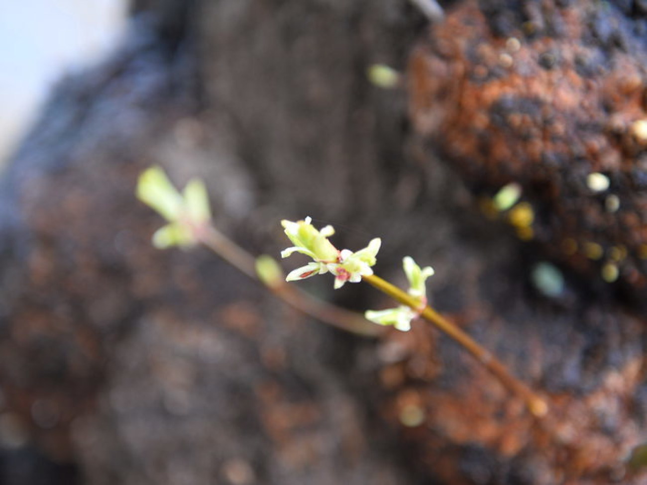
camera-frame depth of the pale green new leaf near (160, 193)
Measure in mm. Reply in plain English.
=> The camera sees the pale green new leaf near (160, 193) at a depth of 125 millimeters.
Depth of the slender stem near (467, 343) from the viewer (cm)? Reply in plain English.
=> The slender stem near (467, 343) is at a depth of 9.9 centimeters.
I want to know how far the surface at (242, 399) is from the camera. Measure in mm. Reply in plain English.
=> Measured from the camera, the surface at (242, 399) is 153 millimeters away.
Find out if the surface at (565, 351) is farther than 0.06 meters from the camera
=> yes
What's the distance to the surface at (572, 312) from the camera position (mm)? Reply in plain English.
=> The surface at (572, 312) appears at a camera distance of 118 millimeters.
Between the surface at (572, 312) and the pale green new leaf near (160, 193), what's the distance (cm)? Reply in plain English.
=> Measured in 3D, the distance from the surface at (572, 312) to the pale green new leaf near (160, 193) is 7.6 centimeters.
